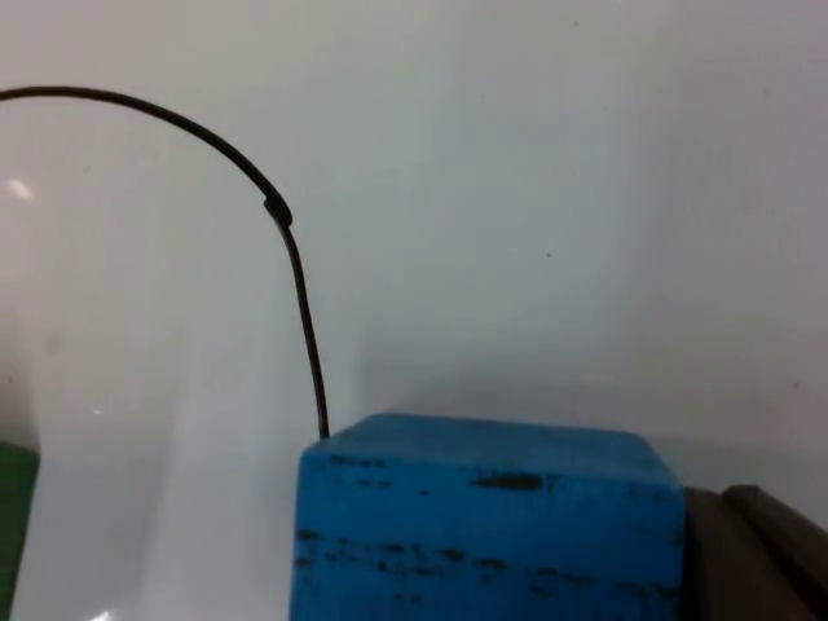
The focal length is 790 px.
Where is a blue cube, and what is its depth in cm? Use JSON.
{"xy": [487, 531], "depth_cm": 10.4}
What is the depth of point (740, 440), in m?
0.146
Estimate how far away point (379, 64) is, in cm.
16.2
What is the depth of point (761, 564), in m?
0.093
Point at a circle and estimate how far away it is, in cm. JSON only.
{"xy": [291, 246], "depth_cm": 16.3}
